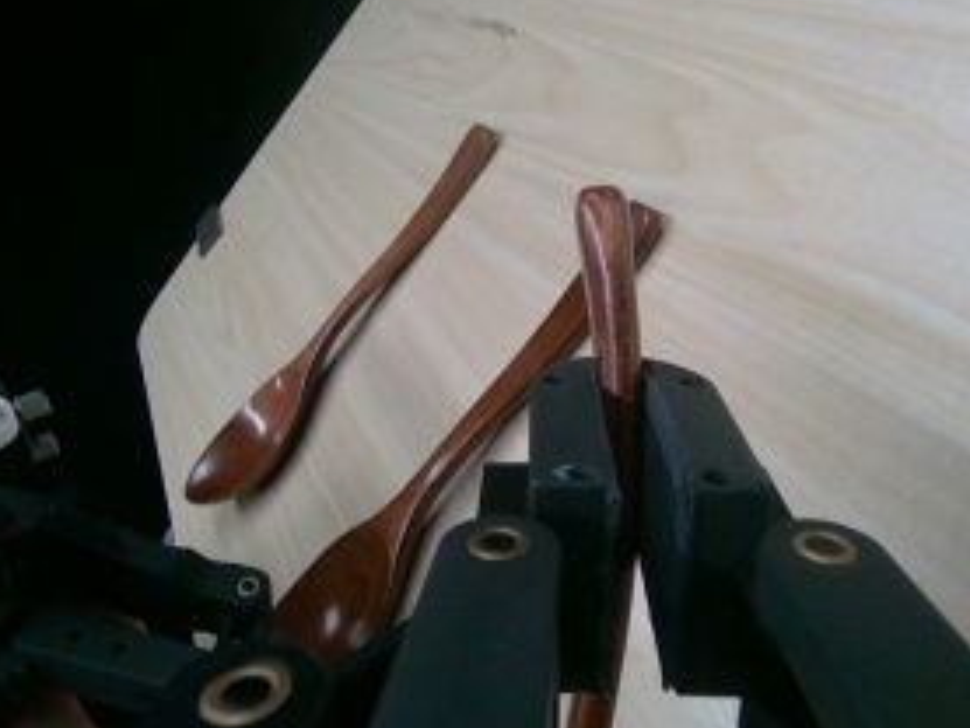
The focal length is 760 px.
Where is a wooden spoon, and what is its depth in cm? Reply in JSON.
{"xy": [253, 442], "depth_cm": 29.1}
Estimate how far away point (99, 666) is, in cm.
15.9
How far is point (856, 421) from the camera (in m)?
0.15
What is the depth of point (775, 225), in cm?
18.5
